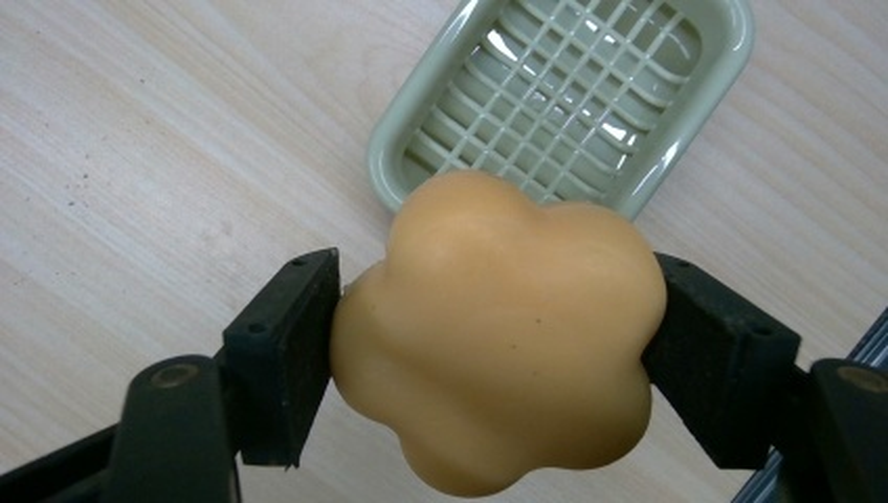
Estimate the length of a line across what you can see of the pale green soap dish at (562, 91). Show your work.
Physical size ≈ 10.7 cm
Edges: (388, 108), (711, 108)
Apparent size = 711 - 388 = 323 px
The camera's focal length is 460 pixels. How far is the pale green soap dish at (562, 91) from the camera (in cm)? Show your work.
Depth = focal length · physical size / apparent size = 460 · 10.7 / 323 = 15.2 cm
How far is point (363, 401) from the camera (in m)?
0.08
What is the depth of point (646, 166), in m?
0.15
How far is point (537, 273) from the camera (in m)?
0.07
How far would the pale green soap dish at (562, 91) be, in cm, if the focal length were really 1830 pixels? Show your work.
Depth = focal length · physical size / apparent size = 1830 · 10.7 / 323 = 60.6 cm
